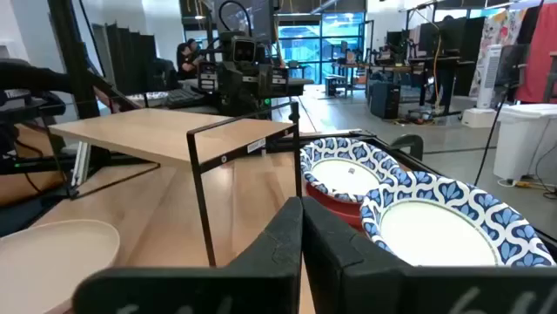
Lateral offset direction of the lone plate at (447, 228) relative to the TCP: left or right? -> right
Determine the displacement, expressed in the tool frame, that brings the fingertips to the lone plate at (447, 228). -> Right by 20.7 centimeters, down by 15.5 centimeters and forward by 20.7 centimeters.
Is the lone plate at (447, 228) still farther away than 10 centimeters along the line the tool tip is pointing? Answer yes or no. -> Yes.
